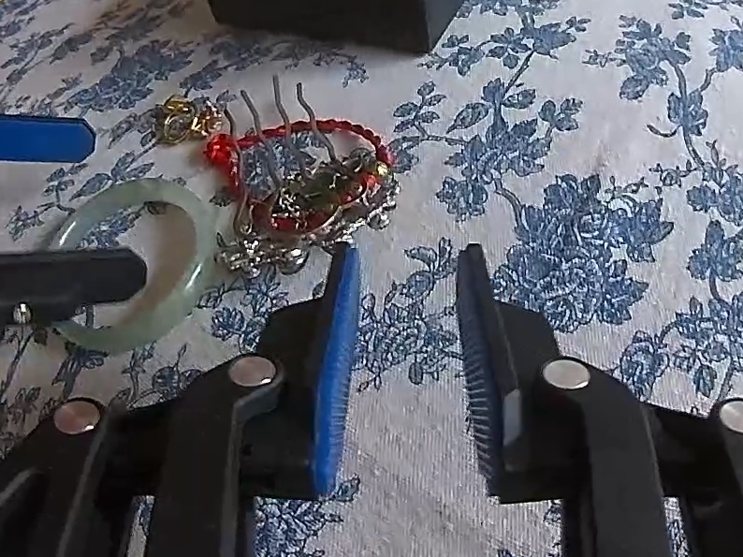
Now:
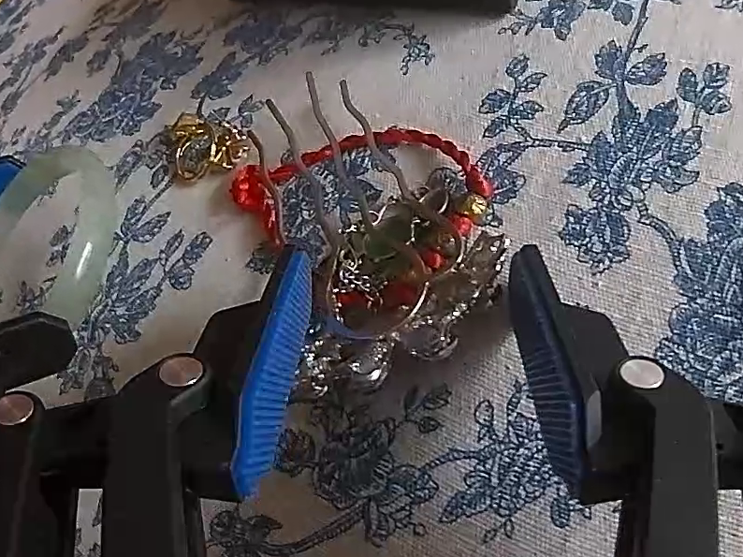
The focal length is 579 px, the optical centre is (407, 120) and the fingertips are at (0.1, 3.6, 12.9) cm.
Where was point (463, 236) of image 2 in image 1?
[368, 187]
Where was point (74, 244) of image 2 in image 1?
[70, 182]
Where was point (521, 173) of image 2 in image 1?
[416, 155]
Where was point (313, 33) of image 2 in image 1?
[281, 53]
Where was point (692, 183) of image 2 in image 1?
[538, 172]
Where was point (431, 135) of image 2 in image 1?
[357, 126]
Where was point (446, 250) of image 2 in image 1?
[355, 193]
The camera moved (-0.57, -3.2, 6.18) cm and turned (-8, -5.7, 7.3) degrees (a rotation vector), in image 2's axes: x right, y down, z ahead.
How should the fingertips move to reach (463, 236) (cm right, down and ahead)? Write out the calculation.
Same point in image 1: (368, 187)
Lens distortion: small
Without the rotation = (368, 187) rotated by (8, 5.7, -7.3) degrees = (429, 107)
Parallax in y = 107 − 236 = -129 px
Pixels from centre = 107 − 120 = -13 px
Depth = (focal length × move down − pixels from centre × move ahead) ÷ parallax = (579 × (-3.2) − (-13) × 6.18) ÷ (-129) = (-1852.8 − (-80.34)) ÷ (-129) = -1772.46 ÷ (-129) = 13.7 cm
Right of the camera = (x − centre x) × depth ÷ focal length = (463 − 407) × 13.7 ÷ 579 = 1.3 cm
Down from the camera = (y − centre y) × depth ÷ focal length = (236 − 120) × 13.7 ÷ 579 = 2.7 cm
From the fingertips = (right, down, depth) − fingertips = (1.3, 2.7, 13.7) − (0.1, 3.6, 12.9) = (1.2, -0.9, 0.8) cm
Between the fingers? maybe
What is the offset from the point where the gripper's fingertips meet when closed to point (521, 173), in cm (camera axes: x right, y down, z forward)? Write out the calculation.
Same point in image 1: (416, 155)
Lens distortion: small
Without the rotation = (416, 155) rotated by (8, 5.7, -7.3) degrees = (473, 69)
Parallax in y = 69 − 173 = -104 px
Pixels from centre = 69 − 120 = -51 px
Depth = (focal length × move down − pixels from centre × move ahead) ÷ parallax = (579 × (-3.2) − (-51) × 6.18) ÷ (-104) = (-1852.8 − (-315.18)) ÷ (-104) = -1537.62 ÷ (-104) = 14.8 cm
Right of the camera = (x − centre x) × depth ÷ focal length = (521 − 407) × 14.8 ÷ 579 = 2.9 cm
Down from the camera = (y − centre y) × depth ÷ focal length = (173 − 120) × 14.8 ÷ 579 = 1.4 cm
From the fingertips = (right, down, depth) − fingertips = (2.9, 1.4, 14.8) − (0.1, 3.6, 12.9) = (2.8, -2.2, 1.9) cm
Between the fingers? no
